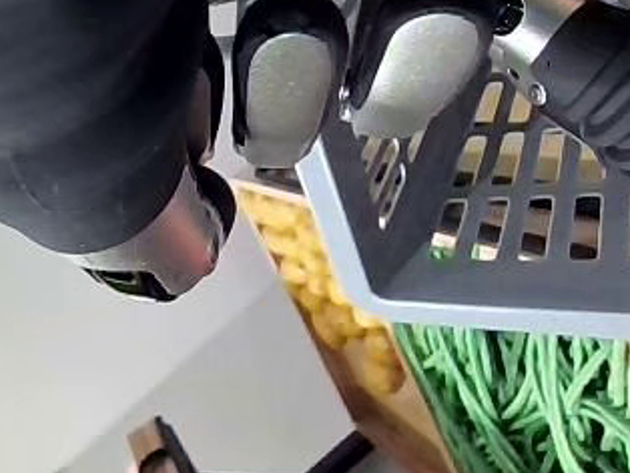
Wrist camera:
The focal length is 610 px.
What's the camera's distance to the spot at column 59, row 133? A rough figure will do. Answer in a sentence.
That's 0.06m.
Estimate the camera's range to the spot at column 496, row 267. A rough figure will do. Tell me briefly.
0.29m, roughly.
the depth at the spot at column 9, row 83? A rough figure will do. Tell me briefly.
Around 0.06m.
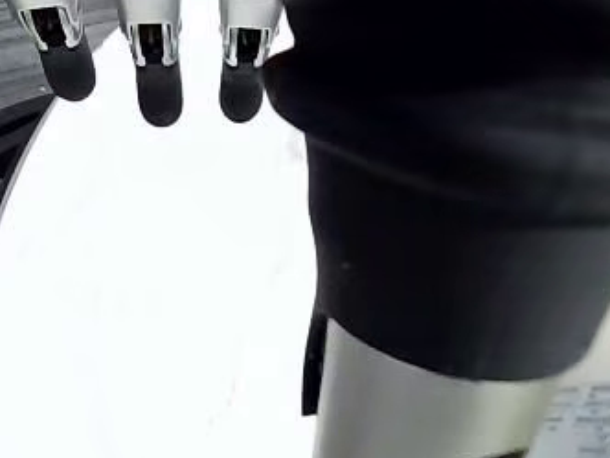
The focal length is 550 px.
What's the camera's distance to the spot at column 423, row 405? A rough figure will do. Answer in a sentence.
That's 0.07m.
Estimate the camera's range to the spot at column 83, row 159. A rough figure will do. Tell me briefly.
0.30m, roughly.
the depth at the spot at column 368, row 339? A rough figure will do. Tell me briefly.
Around 0.07m.
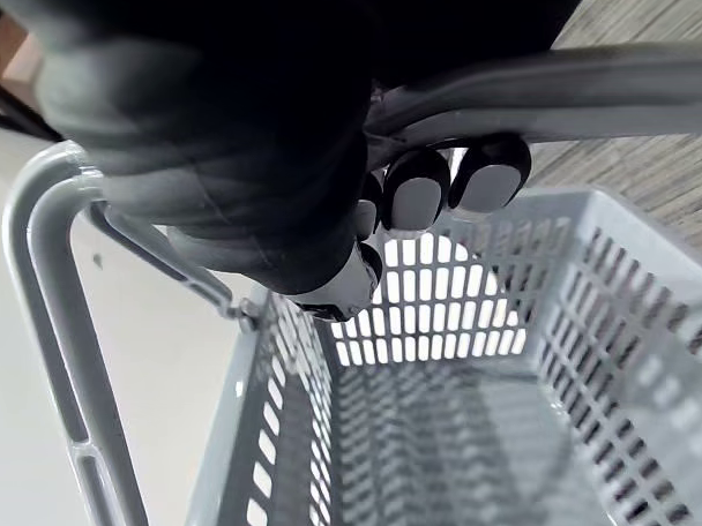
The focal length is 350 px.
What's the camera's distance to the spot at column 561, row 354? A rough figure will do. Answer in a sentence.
That's 0.31m.
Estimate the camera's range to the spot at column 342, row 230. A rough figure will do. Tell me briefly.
0.07m, roughly.
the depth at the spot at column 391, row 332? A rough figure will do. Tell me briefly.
Around 0.36m.
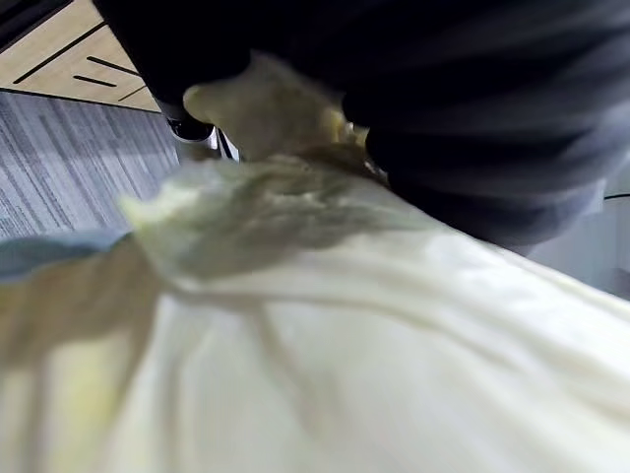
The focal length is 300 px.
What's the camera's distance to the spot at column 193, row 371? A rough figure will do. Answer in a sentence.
That's 0.07m.
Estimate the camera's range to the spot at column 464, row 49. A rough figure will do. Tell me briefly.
0.06m, roughly.
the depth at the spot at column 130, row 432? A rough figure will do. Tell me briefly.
Around 0.10m.
